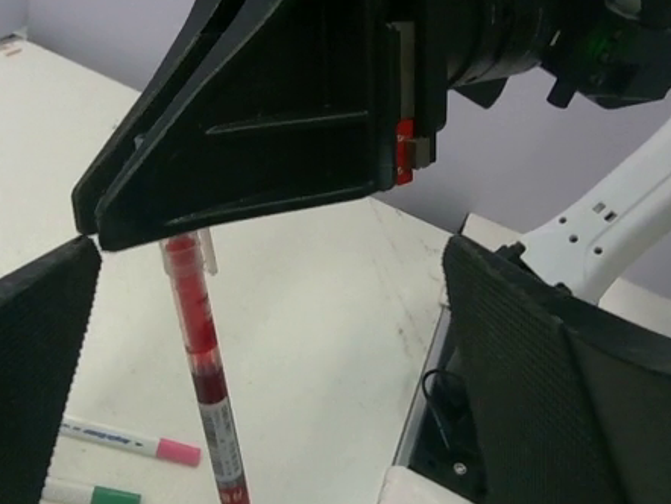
Verify: TCP axis passes within 1 centimetre of the red pen. Reply YES or NO.
=> NO
How far must you still advance to be level with the red pen?
=> around 1.1 centimetres
